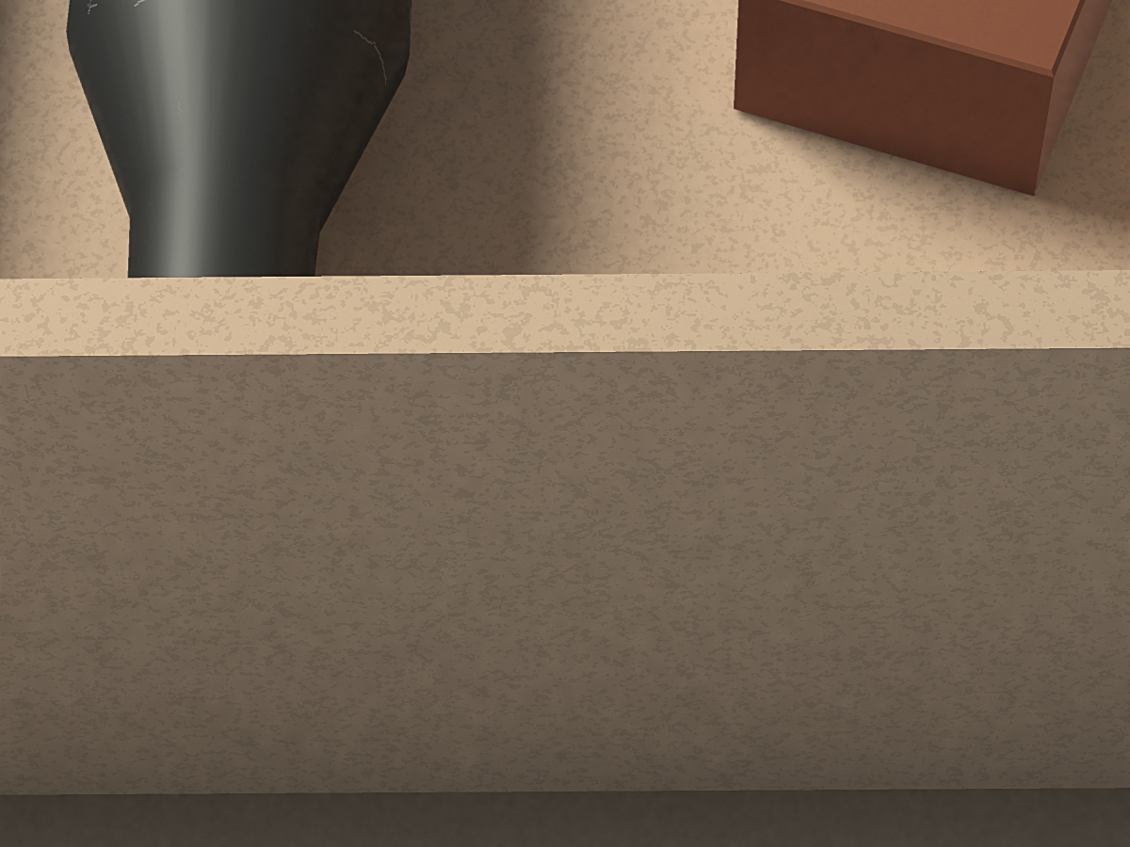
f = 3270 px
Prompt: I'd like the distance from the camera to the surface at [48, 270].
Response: About 0.584 m from the camera.

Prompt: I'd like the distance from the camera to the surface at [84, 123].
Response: About 0.603 m from the camera.

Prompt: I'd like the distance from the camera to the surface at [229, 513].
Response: About 0.459 m from the camera.

